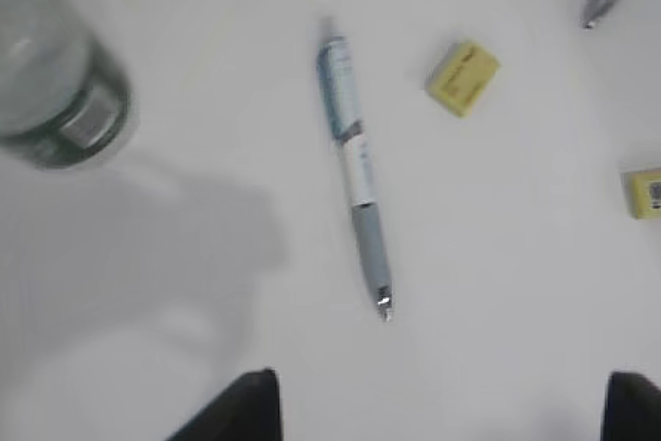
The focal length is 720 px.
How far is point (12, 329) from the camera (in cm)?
31.6
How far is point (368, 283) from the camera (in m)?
0.336
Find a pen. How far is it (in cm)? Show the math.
Position in the image: (337, 79)
Opposite edges: (326, 28), (387, 320)
Size in pixels = √((387 - 326)² + (320 - 28)²) = 298 px
Actual size ≈ 14.3 cm
Depth = focal length · actual size / size in pixels = 720 · 14.3 / 298 = 34.6 cm
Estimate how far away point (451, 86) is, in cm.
34.5
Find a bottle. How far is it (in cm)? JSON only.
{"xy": [42, 92], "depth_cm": 24.6}
